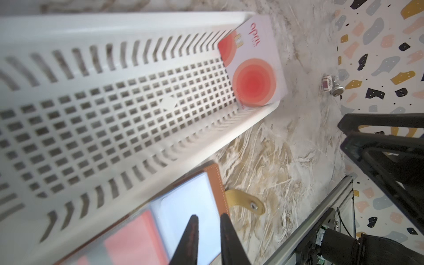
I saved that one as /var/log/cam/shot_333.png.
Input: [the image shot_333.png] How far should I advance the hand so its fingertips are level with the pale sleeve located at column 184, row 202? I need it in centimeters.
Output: 4.9 cm
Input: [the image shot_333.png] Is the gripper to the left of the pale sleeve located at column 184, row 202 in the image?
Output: No
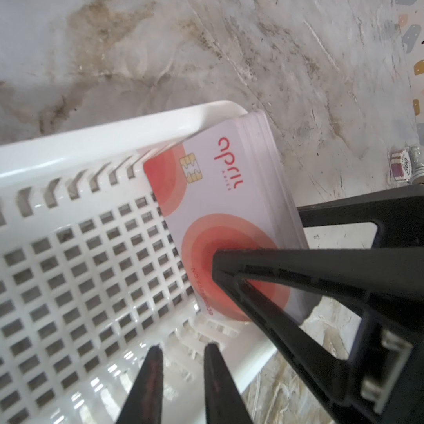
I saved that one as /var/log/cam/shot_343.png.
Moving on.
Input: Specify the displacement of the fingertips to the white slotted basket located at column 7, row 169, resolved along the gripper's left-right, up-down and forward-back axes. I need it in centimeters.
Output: 4.7 cm left, 6.5 cm up, 0.7 cm forward
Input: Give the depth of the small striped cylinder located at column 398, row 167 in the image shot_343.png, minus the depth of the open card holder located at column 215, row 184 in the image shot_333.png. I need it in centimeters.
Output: 15.5 cm
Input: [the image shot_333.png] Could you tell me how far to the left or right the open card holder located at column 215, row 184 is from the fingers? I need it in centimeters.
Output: 0.9 cm right
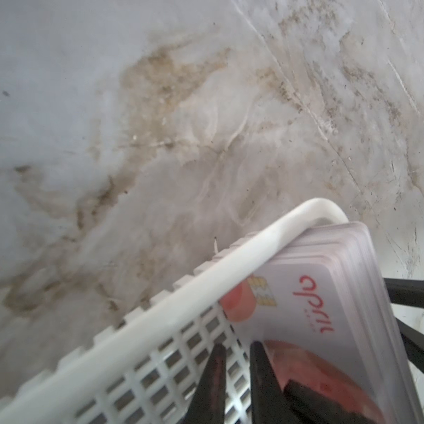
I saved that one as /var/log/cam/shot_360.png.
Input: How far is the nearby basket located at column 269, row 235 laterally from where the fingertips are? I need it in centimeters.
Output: 1.0 cm right
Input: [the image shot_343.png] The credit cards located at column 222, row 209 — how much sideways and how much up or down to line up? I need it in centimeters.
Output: 1.8 cm right, 3.7 cm up
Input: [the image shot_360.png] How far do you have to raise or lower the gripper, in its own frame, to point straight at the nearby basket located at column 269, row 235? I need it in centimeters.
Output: 5.4 cm up
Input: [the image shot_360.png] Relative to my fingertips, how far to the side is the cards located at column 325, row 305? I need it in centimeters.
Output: 2.5 cm right
